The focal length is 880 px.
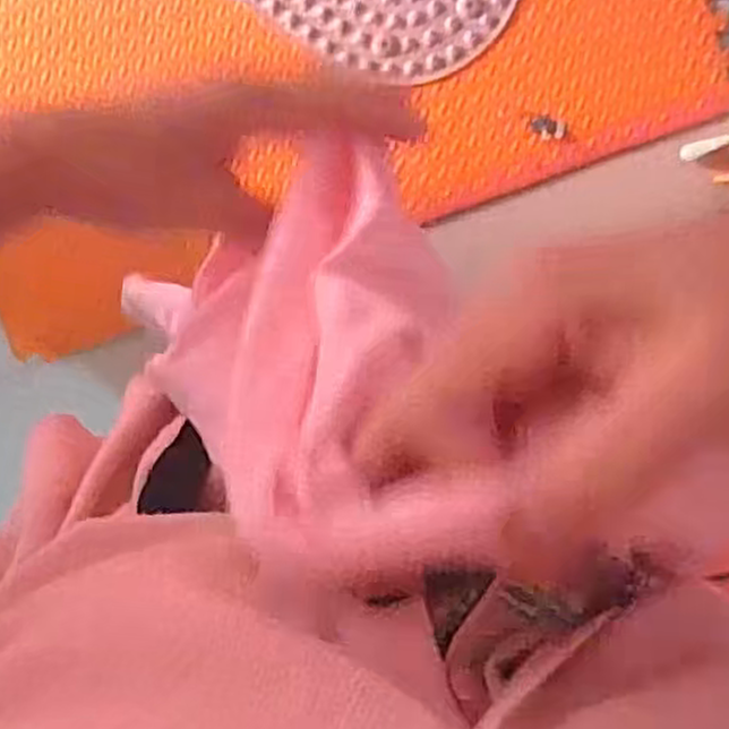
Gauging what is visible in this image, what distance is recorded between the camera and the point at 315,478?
0.736ft

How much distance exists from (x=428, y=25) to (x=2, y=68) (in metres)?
0.634

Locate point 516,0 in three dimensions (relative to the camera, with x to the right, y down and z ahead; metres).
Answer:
(0.224, -0.545, 1.351)

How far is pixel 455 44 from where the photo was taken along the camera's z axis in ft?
4.420

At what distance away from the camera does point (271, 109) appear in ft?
1.070

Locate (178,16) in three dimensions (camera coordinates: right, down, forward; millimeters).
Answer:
(-280, -517, 1303)

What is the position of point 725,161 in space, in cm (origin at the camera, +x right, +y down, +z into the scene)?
(54.2, -30.8, 138.4)

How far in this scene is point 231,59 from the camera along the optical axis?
1316 millimetres

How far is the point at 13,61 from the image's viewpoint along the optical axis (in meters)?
1.275

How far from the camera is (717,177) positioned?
1397mm

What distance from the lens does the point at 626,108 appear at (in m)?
1.398

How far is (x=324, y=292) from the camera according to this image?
273 millimetres

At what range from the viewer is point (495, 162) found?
4.555 ft
